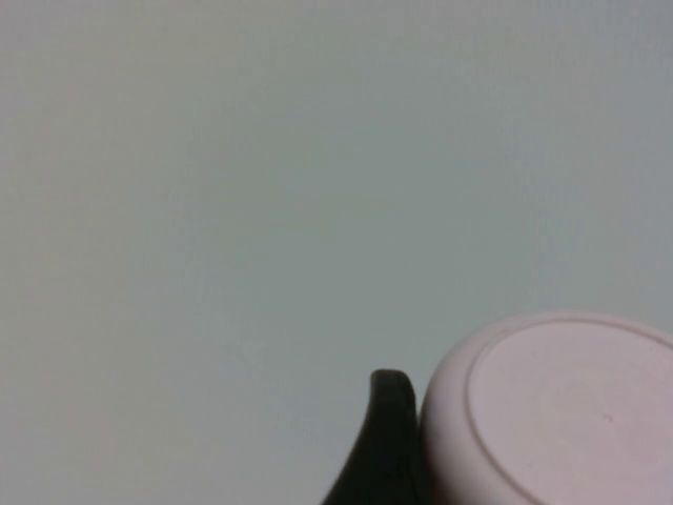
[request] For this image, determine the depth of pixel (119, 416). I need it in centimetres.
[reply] Looks like 35.8 centimetres.
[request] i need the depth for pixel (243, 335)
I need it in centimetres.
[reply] Depth: 37.0 centimetres.
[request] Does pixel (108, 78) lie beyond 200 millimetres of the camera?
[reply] Yes
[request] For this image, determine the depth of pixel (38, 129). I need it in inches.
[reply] That's 15.2 inches.
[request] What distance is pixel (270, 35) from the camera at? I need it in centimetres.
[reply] Close to 40.7 centimetres.
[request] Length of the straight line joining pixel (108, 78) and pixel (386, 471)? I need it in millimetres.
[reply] Around 372 millimetres, point to point.
